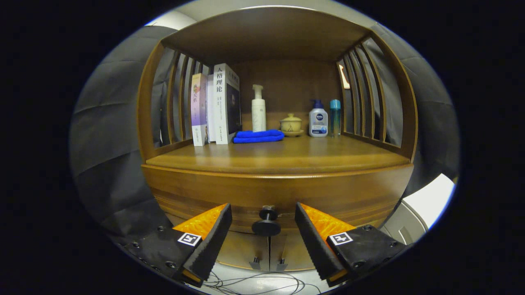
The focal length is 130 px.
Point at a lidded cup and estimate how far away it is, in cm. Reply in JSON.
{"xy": [291, 124], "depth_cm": 38.8}
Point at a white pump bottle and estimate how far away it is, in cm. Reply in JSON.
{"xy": [258, 108], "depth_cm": 37.7}
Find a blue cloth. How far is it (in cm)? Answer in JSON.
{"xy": [258, 136], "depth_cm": 34.6}
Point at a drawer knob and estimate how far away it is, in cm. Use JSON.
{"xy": [266, 223], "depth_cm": 13.1}
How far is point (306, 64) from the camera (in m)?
0.402
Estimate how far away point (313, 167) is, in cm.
16.1
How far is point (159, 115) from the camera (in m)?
0.623
